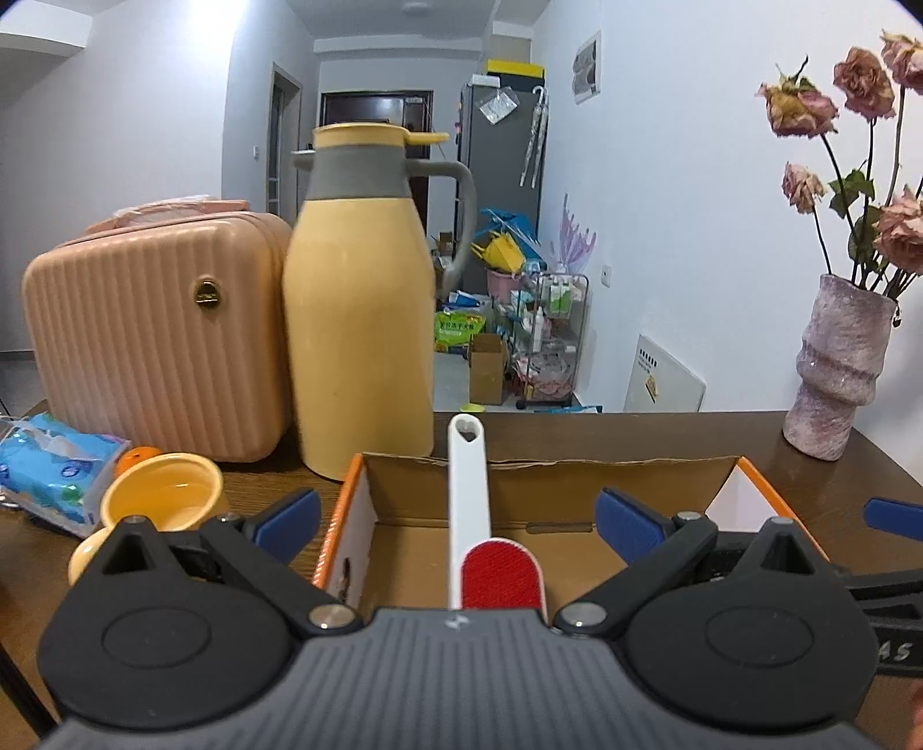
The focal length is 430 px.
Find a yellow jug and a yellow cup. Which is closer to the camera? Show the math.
Yellow jug: pixel (361, 323), depth ~ 33.7 cm
Yellow cup: pixel (165, 499), depth ~ 27.1 cm
Compare the depths: 27.1 < 33.7
Closer to the camera: yellow cup
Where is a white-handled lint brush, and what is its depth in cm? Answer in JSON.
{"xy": [471, 502], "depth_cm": 27.3}
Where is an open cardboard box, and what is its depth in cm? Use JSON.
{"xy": [577, 479], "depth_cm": 32.6}
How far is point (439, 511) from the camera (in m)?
0.336
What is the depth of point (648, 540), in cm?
10.3
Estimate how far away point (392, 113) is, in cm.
381.8
